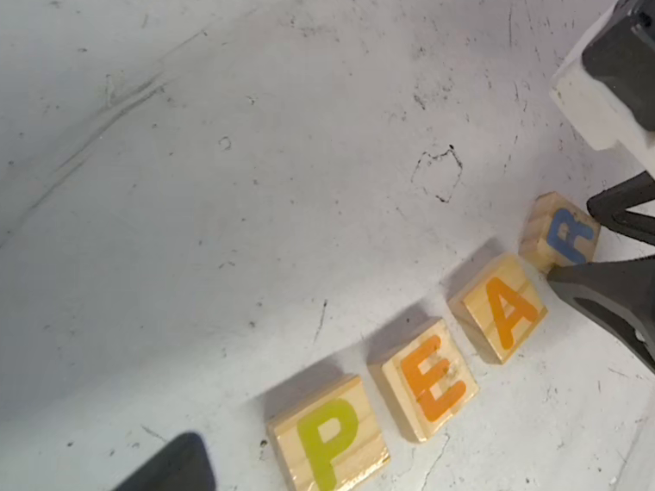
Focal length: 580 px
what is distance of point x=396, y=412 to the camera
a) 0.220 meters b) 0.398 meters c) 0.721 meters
a
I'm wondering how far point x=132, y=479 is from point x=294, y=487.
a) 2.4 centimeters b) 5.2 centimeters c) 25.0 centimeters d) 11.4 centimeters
d
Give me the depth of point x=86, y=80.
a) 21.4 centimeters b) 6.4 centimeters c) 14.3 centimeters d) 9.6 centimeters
a
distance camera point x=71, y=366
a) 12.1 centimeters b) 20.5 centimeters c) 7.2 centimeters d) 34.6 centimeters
b
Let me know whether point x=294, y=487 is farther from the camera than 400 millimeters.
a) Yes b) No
b
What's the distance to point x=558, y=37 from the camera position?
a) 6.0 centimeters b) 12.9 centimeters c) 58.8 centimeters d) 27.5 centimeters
d
